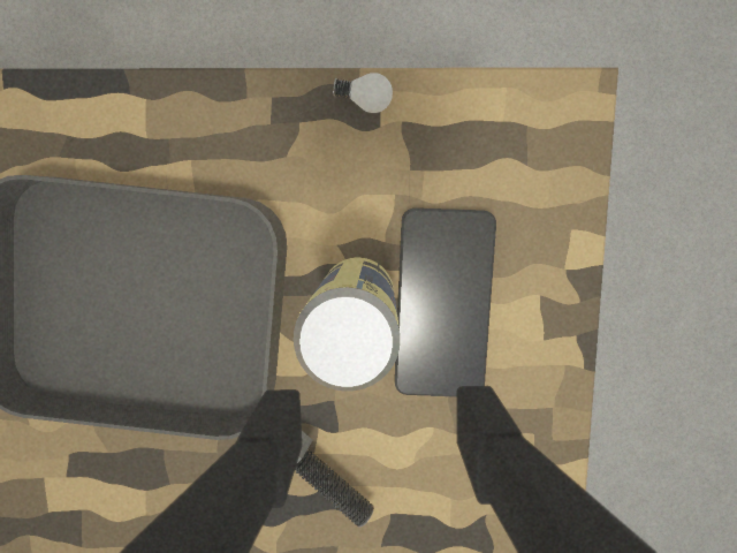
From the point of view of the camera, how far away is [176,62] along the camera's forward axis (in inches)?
44.23

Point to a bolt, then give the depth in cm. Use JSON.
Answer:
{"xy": [332, 485], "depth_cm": 37.6}

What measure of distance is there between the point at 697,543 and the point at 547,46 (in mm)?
1282

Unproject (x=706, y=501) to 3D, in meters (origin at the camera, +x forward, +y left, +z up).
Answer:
(1.255, -0.852, -0.568)

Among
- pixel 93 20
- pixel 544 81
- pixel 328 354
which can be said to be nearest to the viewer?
pixel 328 354

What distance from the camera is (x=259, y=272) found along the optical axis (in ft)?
1.22

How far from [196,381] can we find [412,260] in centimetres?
19.1

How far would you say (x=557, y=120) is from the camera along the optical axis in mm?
352

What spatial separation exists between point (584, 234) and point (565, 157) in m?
0.06

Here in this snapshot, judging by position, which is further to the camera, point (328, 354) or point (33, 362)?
point (33, 362)

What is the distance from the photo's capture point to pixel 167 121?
0.36 metres

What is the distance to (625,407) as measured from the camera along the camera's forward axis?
1222 mm

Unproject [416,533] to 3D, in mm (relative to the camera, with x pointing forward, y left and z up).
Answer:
(404, -39, -209)

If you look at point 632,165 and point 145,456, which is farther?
point 632,165

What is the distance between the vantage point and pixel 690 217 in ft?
3.77

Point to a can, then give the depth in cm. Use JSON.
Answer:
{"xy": [349, 327], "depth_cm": 24.1}

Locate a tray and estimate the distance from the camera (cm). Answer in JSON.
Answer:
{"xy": [137, 305], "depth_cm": 37.7}

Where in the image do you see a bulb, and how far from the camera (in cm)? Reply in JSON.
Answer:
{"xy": [366, 91], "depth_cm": 32.9}

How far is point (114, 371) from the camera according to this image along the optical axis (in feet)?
1.27

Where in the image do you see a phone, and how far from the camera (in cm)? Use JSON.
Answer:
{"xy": [443, 300], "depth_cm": 36.6}

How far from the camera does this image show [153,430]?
0.36m

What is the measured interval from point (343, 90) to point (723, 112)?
1.15m
